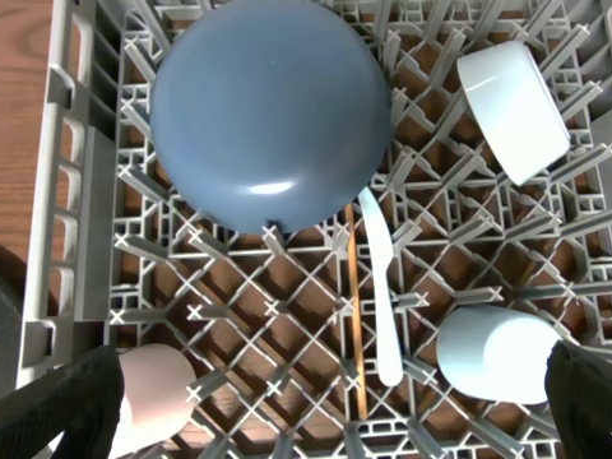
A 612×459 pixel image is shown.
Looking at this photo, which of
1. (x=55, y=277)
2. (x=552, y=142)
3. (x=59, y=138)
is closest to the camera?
(x=552, y=142)

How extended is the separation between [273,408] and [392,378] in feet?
0.353

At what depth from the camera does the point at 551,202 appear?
0.367 metres

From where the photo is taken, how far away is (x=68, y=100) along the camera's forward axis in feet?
1.118

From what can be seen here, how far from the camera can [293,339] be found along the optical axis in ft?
1.215

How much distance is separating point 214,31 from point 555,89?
0.312 m

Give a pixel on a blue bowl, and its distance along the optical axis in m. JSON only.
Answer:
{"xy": [270, 115], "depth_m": 0.301}

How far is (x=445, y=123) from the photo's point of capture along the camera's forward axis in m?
0.360

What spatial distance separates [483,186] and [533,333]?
0.547 ft

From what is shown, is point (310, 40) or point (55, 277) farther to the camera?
point (55, 277)

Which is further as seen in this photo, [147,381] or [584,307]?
[584,307]

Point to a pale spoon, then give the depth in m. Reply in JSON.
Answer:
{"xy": [380, 300], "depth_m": 0.345}

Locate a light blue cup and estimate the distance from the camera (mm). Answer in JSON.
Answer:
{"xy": [496, 355], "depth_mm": 260}

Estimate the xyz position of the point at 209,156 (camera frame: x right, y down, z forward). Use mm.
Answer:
(-69, -53, 304)

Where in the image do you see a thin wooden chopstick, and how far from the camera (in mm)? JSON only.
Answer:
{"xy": [355, 338], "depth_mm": 348}

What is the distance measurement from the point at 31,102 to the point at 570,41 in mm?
510

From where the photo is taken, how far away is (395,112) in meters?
0.338

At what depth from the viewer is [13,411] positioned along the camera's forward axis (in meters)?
0.068

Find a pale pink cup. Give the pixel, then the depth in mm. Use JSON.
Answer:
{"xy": [151, 390], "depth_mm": 292}

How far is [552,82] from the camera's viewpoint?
14.82 inches

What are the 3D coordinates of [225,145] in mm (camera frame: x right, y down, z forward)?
(-58, -60, 303)

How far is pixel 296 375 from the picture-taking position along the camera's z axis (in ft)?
1.197
